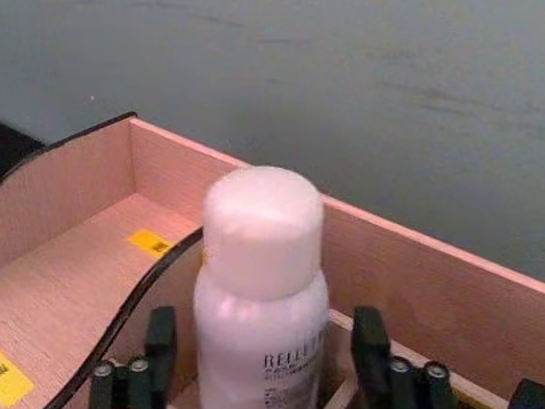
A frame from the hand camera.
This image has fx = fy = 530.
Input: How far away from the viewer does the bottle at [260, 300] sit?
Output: Approximately 16 cm.
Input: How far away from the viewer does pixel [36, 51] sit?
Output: Approximately 50 cm.
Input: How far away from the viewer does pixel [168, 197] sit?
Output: Approximately 33 cm.
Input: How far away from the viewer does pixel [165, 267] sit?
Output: Approximately 22 cm.
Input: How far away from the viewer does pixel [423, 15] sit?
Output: Approximately 28 cm.
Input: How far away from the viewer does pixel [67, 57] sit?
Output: Approximately 48 cm.
